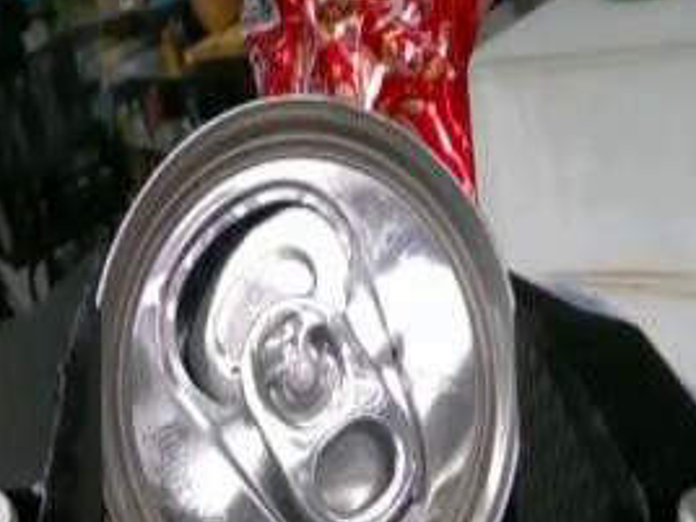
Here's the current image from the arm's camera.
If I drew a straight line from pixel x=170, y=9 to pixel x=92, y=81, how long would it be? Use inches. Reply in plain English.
Going straight from pixel x=170, y=9 to pixel x=92, y=81 covers 36.4 inches.

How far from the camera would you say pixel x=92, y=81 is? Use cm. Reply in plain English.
The range from the camera to pixel x=92, y=81 is 394.9 centimetres.

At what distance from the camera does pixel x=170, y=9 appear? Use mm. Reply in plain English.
In this image, the depth of pixel x=170, y=9 is roughly 3207 millimetres.

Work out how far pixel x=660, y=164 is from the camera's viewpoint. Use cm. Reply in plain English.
The depth of pixel x=660, y=164 is 66.4 centimetres.

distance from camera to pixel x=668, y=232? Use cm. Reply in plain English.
Seen from the camera, pixel x=668, y=232 lies at a depth of 58.3 centimetres.

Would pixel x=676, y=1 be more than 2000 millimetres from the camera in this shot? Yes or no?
no

